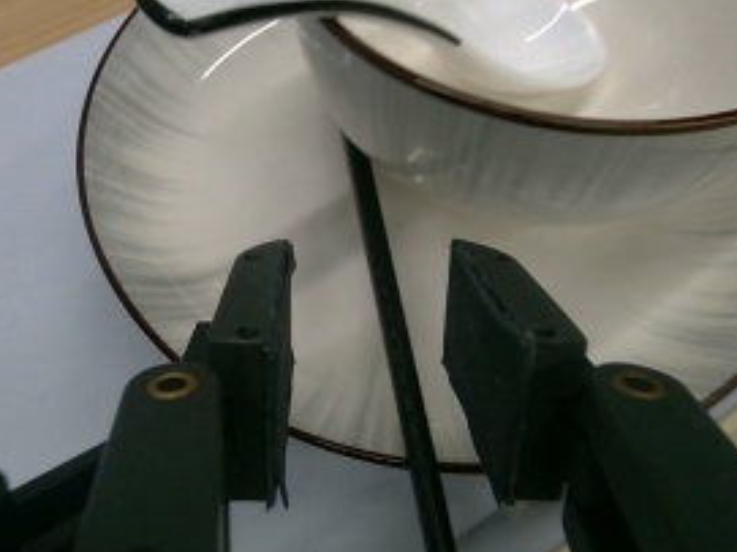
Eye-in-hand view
Prompt: Camera-wise, the white spoon near (373, 12) or the white plate near (208, 202), which is closer?
Response: Looks like the white spoon.

Prompt: nearer the camera? the spot at pixel (673, 360) or the spot at pixel (618, 428)
Response: The spot at pixel (618, 428) is closest.

Prompt: So how far away from us is the spot at pixel (183, 303) in this picture (centimeters)?
Response: I'd estimate 13.5 cm.

Prompt: What depth does the camera see the spot at pixel (74, 352) at (centimeters)?
Response: It's roughly 14.9 cm from the lens.

Prompt: how far away is the spot at pixel (528, 316) from the camera in this shot
[centimeters]
Response: Maybe 7.8 cm.

Prompt: Give me the depth of the spot at pixel (341, 254). [centimeters]
Response: Depth: 15.6 cm.

Prompt: At what distance from the camera does the spot at pixel (210, 208) appear (centimeters)?
Response: It's 15.9 cm away.

